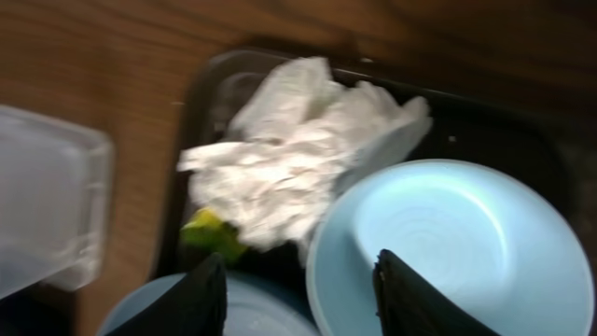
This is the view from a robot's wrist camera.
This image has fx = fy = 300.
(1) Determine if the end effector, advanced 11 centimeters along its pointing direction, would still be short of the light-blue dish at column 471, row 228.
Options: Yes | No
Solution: No
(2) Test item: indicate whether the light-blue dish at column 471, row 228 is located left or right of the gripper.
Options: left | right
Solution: right
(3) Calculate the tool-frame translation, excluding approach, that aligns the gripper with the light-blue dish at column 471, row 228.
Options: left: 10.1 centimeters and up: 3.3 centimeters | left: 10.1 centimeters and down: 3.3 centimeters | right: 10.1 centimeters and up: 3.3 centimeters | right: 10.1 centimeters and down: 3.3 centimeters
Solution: right: 10.1 centimeters and down: 3.3 centimeters
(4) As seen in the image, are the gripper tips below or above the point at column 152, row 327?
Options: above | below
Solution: above
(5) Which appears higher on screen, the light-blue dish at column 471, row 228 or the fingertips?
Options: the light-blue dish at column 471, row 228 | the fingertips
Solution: the light-blue dish at column 471, row 228
